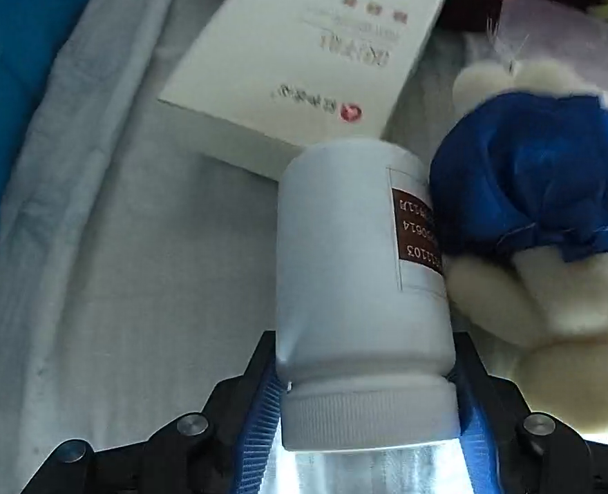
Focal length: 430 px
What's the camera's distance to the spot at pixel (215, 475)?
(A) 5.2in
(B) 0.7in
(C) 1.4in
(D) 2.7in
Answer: (D)
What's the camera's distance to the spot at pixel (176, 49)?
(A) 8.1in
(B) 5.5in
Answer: (A)
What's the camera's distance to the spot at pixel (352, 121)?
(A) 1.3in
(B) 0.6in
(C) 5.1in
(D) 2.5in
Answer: (C)
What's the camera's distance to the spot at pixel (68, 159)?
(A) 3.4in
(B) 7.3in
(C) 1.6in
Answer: (B)
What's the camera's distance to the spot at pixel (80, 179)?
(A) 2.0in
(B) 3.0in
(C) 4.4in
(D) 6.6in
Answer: (D)
